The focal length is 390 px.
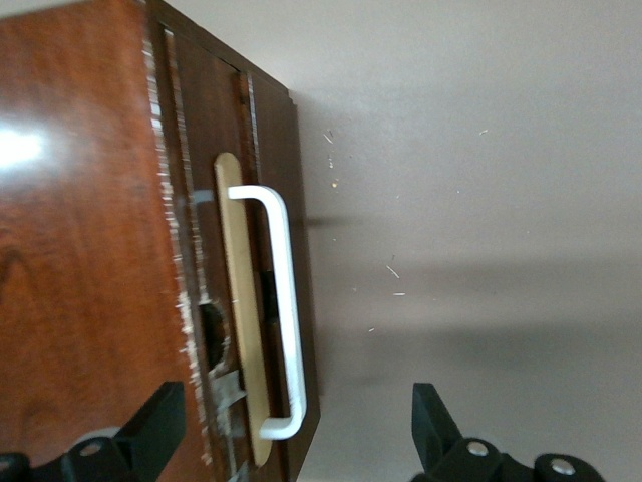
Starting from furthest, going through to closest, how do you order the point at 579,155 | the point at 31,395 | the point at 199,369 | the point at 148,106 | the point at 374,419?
the point at 374,419 → the point at 579,155 → the point at 31,395 → the point at 199,369 → the point at 148,106

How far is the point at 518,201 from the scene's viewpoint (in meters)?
0.345

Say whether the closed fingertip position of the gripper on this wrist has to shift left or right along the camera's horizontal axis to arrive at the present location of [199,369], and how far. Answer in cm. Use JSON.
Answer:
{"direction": "left", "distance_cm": 5.4}

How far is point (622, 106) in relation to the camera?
0.315 meters

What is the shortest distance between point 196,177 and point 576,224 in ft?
1.044

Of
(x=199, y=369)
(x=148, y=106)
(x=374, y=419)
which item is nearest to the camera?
(x=148, y=106)

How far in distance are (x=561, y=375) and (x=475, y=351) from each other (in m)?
0.079

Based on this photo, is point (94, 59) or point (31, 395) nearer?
point (94, 59)

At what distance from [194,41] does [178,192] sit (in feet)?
0.278

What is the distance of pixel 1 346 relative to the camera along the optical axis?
22.3 cm

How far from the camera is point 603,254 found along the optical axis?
0.337 m

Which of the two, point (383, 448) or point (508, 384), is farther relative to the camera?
point (383, 448)

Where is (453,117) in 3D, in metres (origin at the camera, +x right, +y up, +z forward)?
(0.115, 0.113, 0.344)

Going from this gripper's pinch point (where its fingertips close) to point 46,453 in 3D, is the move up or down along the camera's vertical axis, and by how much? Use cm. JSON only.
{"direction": "down", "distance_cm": 6.2}

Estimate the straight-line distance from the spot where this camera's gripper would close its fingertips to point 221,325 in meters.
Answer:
0.075

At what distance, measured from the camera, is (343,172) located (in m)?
0.373

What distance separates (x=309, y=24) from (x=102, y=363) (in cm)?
32.4

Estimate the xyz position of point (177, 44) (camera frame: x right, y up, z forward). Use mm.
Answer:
(-73, 99, 191)

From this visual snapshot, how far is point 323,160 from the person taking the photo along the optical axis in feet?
1.232

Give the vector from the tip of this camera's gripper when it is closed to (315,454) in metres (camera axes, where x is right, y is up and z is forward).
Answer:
(0.001, -0.172, 0.269)

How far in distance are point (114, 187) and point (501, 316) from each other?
336mm

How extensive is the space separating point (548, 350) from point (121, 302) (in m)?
0.360

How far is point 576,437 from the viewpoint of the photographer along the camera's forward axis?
1.211 feet

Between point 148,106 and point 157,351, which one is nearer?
point 148,106

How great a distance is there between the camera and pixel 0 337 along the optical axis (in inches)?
8.74

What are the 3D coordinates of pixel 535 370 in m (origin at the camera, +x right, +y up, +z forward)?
(0.201, -0.118, 0.367)

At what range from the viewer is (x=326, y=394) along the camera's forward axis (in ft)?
1.368
